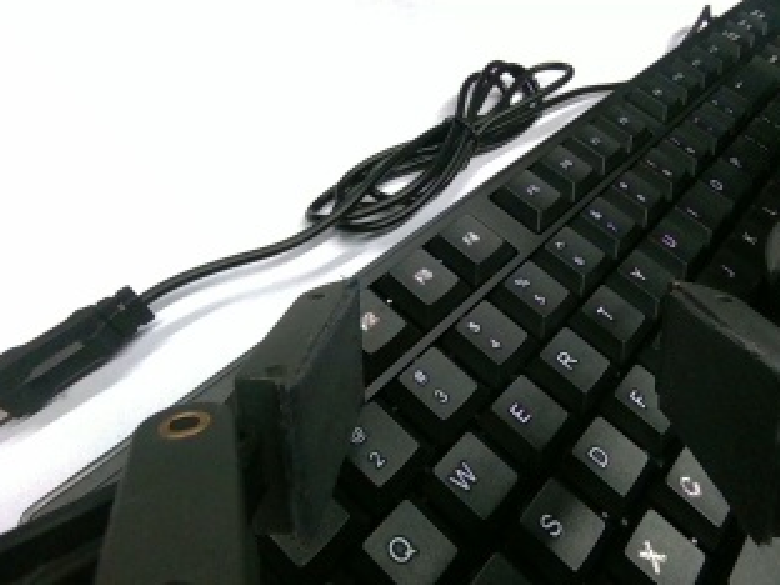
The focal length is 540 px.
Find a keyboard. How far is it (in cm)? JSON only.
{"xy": [526, 478], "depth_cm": 11.3}
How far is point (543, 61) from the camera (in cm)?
25.0
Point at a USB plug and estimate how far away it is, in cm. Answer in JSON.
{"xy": [38, 366], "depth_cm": 11.8}
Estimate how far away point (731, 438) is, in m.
0.074
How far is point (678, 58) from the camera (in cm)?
23.0
